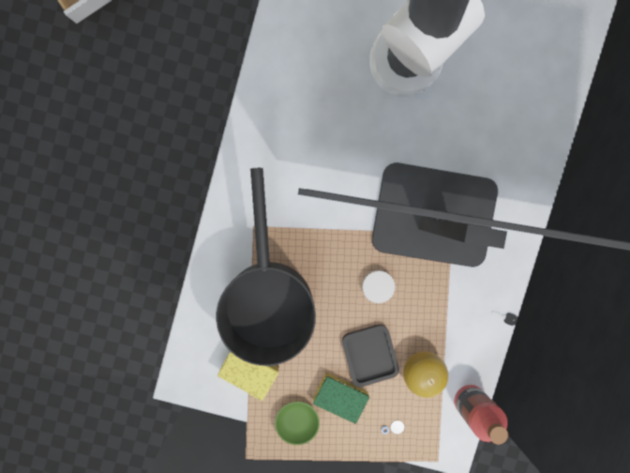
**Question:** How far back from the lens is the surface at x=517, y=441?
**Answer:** 128.0 centimetres.

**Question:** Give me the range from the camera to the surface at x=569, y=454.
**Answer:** 106.8 centimetres.

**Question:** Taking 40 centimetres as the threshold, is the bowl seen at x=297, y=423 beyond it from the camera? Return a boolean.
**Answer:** True

